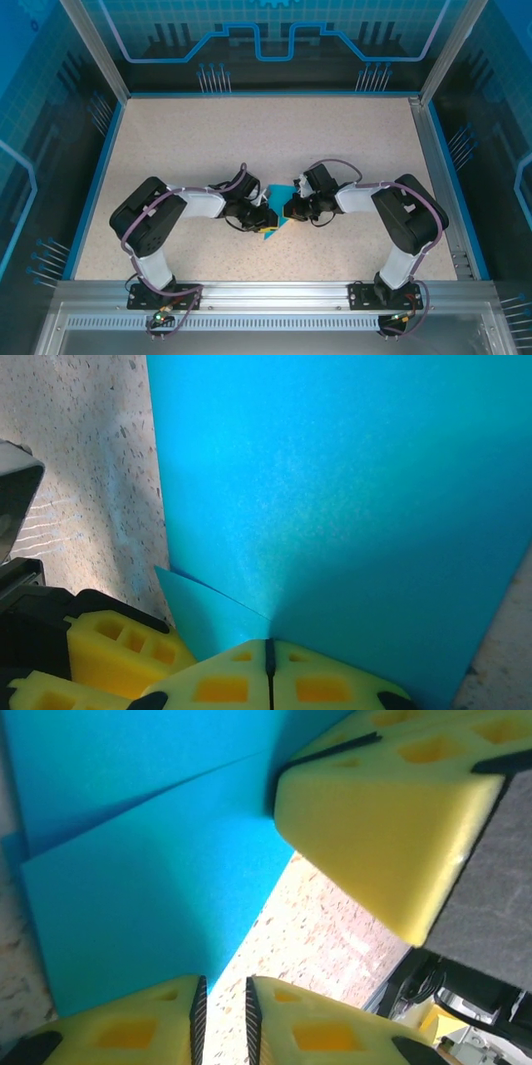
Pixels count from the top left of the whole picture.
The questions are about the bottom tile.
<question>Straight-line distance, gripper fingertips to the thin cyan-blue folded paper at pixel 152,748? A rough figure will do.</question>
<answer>About 6 cm.</answer>
